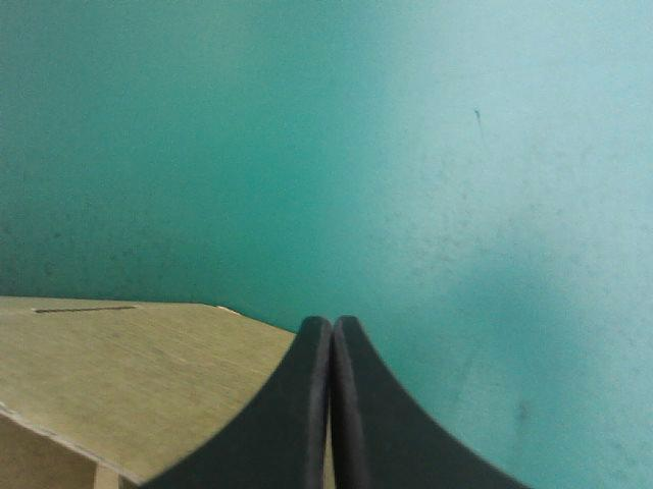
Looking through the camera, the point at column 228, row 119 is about 31.6 cm away.
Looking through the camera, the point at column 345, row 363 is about 9.5 cm away.
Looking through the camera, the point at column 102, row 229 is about 34.7 cm away.
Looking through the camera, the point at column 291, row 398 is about 8.2 cm away.
